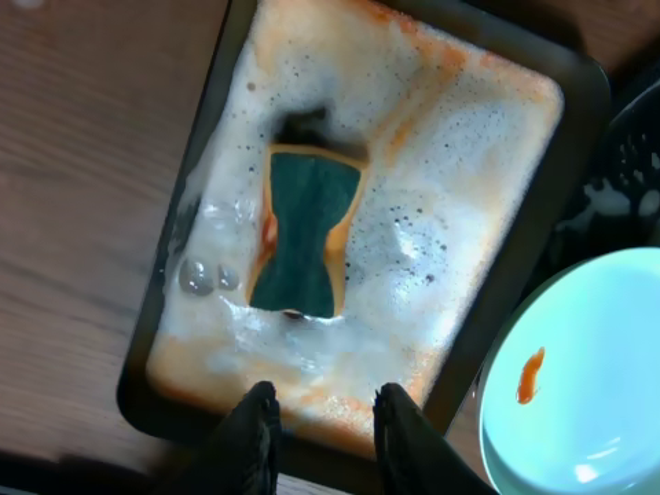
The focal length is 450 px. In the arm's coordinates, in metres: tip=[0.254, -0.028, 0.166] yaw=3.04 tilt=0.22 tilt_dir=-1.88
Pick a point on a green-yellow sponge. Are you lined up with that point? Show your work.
Green-yellow sponge: pixel (301, 235)
Spot straight below the gripper: (311, 244)
Offset right in the picture ≈ -0.005 m
Offset up in the picture ≈ 0.004 m
Picture right, in the arm's axes = (cos(yaw), sin(yaw)) = (cos(3.04), sin(3.04)) = (-0.995, 0.101)
Picture up, in the arm's axes = (-sin(yaw), cos(yaw)) = (-0.101, -0.995)
Move = offset right × picture right + offset up × picture up = -0.005 × (-0.995, 0.101) + 0.004 × (-0.101, -0.995) = (0.005, -0.004) m
New position = tip + move = (0.254, -0.028) + (0.005, -0.004) = (0.259, -0.032) m
Distance to move = √(0.005² + (-0.004)²) = 0.006 m
Lined up (within 0.02 m)? 0.006 < 0.02, so yes
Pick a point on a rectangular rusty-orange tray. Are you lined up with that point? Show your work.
Rectangular rusty-orange tray: pixel (461, 138)
Spot straight below the gripper: (311, 244)
Offset right in the picture ≈ 0.084 m
Offset up in the picture ≈ 0.056 m
Picture right, in the arm's axes = (cos(yaw), sin(yaw)) = (cos(3.04), sin(3.04)) = (-0.995, 0.101)
Picture up, in the arm's axes = (-sin(yaw), cos(yaw)) = (-0.101, -0.995)
Move = offset right × picture right + offset up × picture up = 0.084 × (-0.995, 0.101) + 0.056 × (-0.101, -0.995) = (-0.089, -0.047) m
New position = tip + move = (0.254, -0.028) + (-0.089, -0.047) = (0.165, -0.075) m
Distance to move = √((-0.089)² + (-0.047)²) = 0.101 m
Lined up (within 0.02 m)? 0.101 ≥ 0.02, so no
